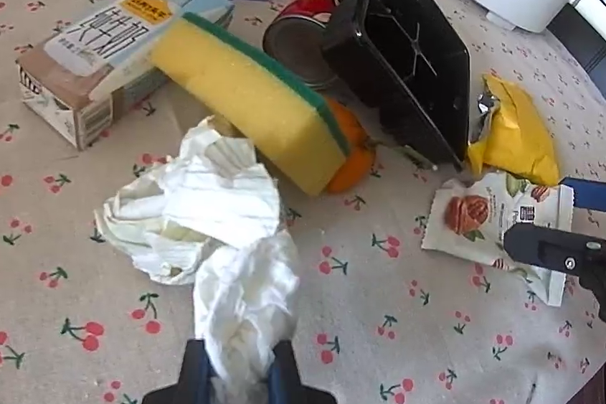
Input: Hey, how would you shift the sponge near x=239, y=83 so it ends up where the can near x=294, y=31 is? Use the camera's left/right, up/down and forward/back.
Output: 3.2 centimeters to the right, 5.8 centimeters up and 6.4 centimeters forward.
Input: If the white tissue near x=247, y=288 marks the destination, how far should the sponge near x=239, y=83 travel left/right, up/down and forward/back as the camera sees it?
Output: 0.2 centimeters to the right, 7.5 centimeters down and 4.5 centimeters back.
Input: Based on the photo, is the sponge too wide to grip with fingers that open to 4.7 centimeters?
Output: No.
